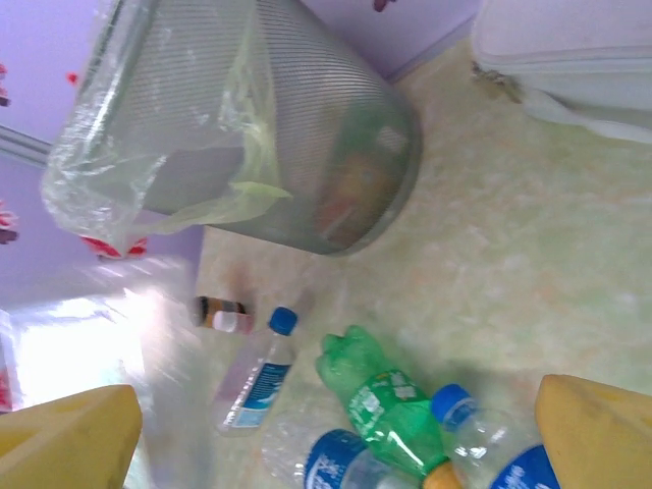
Question: If the left and right halves of the photo were swapped, would the blue-capped bottle at (496, 453) end up in the right half?
Answer: no

Question: With x increasing rightward in the image, would sorting the list [the blue-capped bottle at (496, 453), the green bottle at (388, 410)] by ascending x leave it unchanged?
Answer: no

